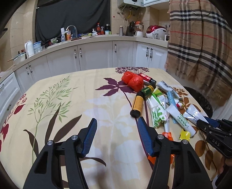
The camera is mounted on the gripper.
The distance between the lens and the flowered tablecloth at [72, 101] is 9.0 in.
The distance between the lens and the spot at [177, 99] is 8.2 in.
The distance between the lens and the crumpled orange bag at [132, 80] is 9.9 in.
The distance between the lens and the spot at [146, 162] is 4.4 in.
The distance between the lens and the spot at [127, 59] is 46.2 in.
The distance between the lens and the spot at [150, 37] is 36.4 in.
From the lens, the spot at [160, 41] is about 25.7 in away.
